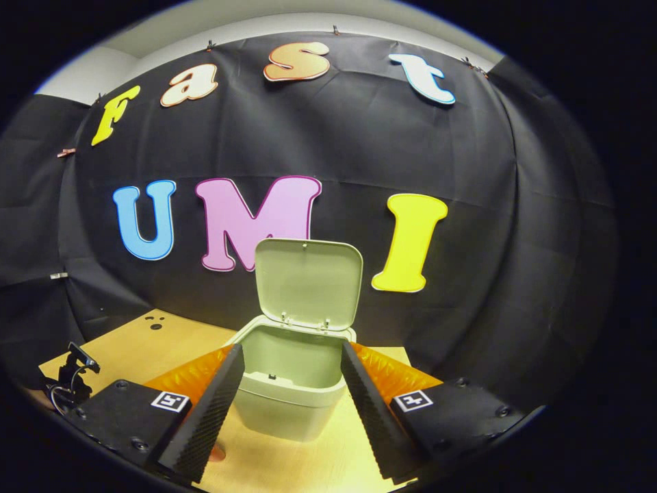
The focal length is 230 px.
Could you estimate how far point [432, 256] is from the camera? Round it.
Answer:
55 cm from the camera.
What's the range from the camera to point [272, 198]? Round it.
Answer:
Depth: 54 cm.
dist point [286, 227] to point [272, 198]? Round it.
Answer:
It comes to 9 cm.
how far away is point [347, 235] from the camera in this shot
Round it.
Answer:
The depth is 56 cm.
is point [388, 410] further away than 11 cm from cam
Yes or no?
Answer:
No
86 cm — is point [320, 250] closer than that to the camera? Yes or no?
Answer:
Yes
